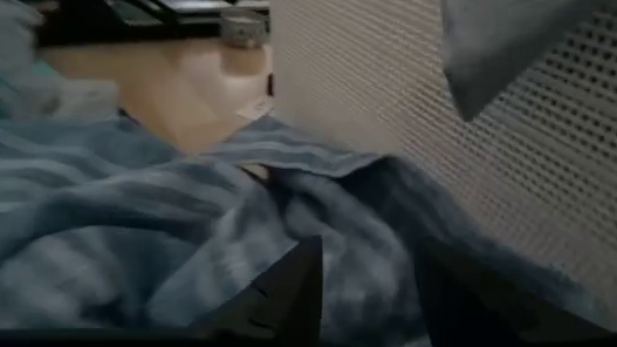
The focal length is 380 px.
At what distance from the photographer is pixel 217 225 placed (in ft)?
0.626

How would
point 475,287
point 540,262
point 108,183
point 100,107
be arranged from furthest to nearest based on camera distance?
point 100,107, point 108,183, point 540,262, point 475,287

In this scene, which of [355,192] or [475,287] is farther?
[355,192]

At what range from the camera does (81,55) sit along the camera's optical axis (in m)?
0.456

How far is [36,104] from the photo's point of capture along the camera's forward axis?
323 mm

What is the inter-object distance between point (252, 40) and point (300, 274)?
19.60 inches

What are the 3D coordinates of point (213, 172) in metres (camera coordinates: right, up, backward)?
(-0.053, 0.000, -0.216)

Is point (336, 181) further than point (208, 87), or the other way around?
point (208, 87)

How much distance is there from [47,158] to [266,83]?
27.1 centimetres

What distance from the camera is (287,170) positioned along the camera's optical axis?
0.224 meters

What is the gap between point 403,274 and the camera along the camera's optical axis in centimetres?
16.6

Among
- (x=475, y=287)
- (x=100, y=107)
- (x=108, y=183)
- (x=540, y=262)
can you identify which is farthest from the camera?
(x=100, y=107)

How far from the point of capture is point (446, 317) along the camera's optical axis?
8.0cm

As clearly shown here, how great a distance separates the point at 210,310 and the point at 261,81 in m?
0.343

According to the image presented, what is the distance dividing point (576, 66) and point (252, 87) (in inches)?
14.30

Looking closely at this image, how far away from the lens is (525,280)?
0.480 feet

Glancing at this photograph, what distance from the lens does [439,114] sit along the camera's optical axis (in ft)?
0.565

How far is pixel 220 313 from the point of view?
0.206ft

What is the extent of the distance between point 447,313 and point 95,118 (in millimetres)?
267

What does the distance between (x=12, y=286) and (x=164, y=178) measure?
0.078 m

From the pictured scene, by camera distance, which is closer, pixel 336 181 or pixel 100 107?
pixel 336 181

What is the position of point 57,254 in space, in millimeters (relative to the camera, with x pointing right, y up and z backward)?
(-105, -34, -165)

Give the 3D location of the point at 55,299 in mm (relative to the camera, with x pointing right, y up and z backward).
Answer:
(-96, -48, -148)
